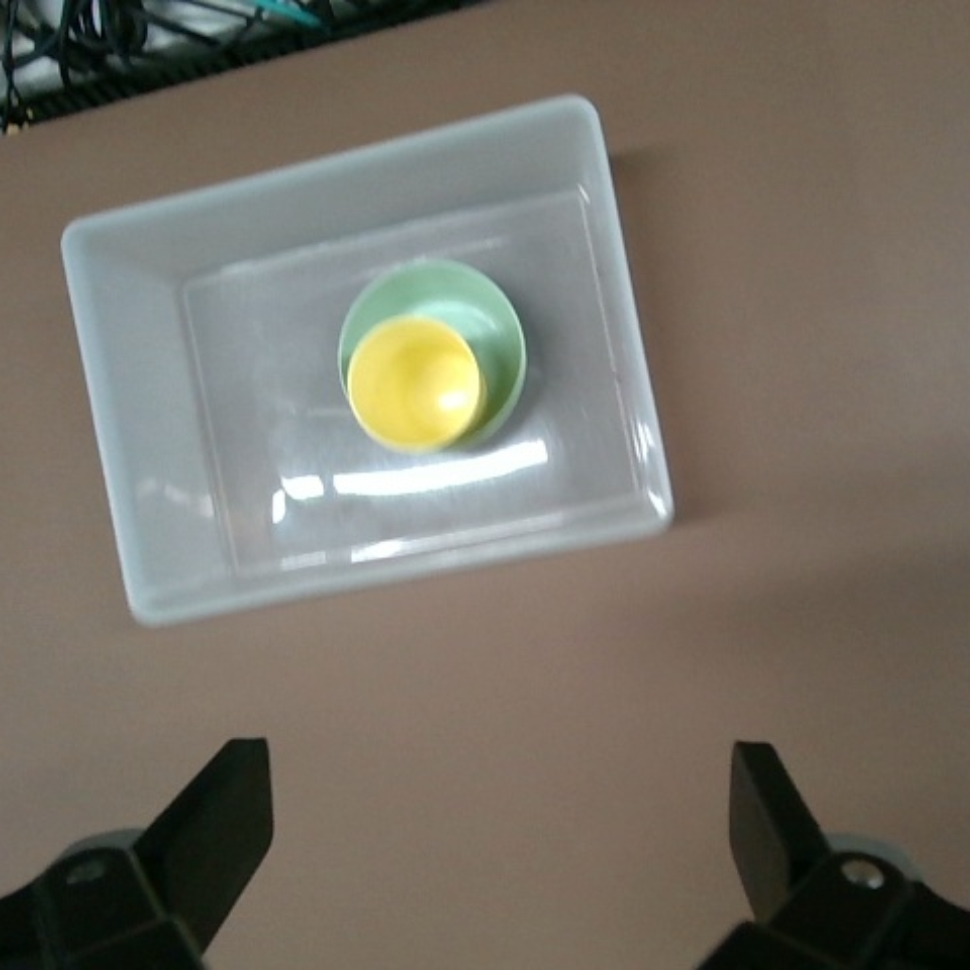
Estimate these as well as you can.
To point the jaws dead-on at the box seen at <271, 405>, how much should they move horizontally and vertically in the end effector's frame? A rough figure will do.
18 cm left, then 9 cm up.
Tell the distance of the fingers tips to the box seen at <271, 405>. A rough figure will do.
44 cm.
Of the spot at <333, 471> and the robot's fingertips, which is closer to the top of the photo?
The spot at <333, 471>.
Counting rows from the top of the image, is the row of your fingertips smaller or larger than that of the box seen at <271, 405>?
Larger.
